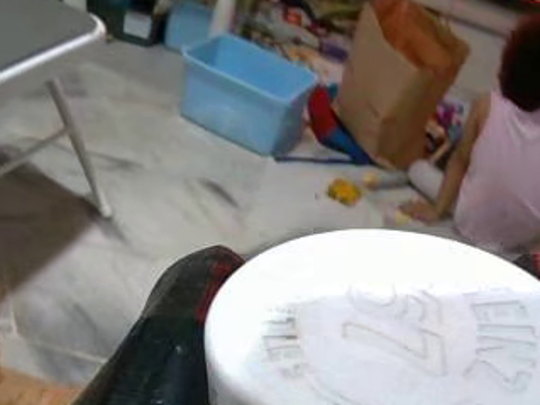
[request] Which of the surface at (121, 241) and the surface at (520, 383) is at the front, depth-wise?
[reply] the surface at (520, 383)
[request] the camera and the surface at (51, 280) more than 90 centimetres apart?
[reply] yes
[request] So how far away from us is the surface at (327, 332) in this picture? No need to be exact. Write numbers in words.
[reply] six centimetres
